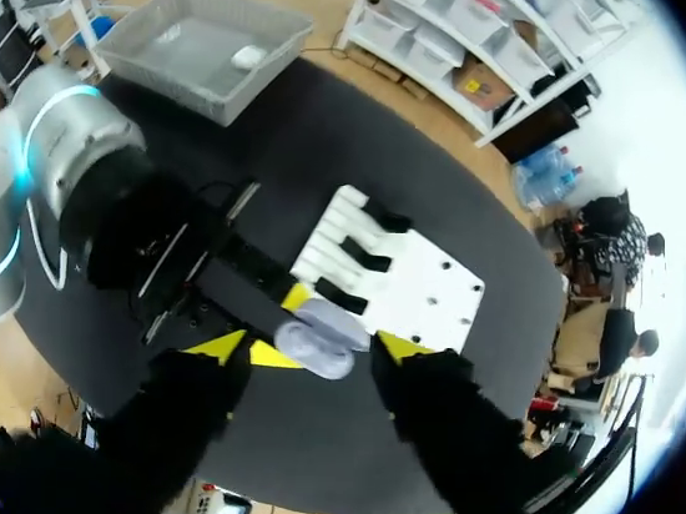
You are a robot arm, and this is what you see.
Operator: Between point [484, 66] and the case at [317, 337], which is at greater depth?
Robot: point [484, 66]
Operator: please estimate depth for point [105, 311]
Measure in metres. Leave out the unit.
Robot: 0.233
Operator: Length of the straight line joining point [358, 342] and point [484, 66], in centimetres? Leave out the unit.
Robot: 166.6
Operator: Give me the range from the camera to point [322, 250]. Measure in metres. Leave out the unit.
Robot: 0.330
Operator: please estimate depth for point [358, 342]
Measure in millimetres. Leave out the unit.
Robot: 152
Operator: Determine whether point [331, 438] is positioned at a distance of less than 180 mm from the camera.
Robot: No
